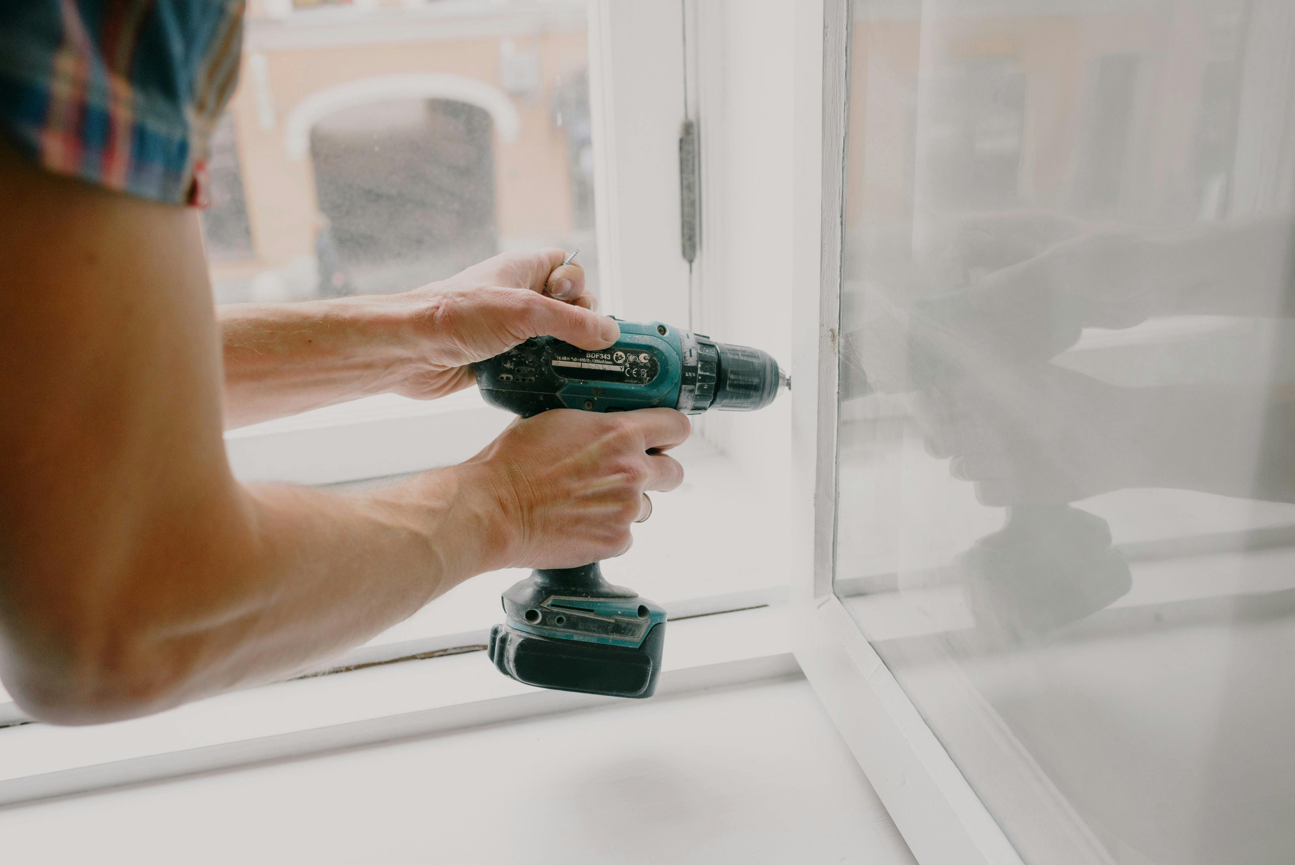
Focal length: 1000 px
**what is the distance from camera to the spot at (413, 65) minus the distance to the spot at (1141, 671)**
The spot at (413, 65) sits 44.0 centimeters further back.

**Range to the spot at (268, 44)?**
Its depth is about 82.0 centimeters.

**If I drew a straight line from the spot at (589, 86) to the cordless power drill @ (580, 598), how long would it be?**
That's roughly 47.5 centimeters.

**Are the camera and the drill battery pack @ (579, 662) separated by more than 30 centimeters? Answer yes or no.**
yes

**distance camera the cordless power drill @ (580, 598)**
The cordless power drill @ (580, 598) sits about 62.7 centimeters away.

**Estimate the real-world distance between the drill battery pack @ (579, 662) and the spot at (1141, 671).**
Approximately 32.6 centimeters.

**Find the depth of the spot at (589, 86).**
Looks like 87.2 centimeters.

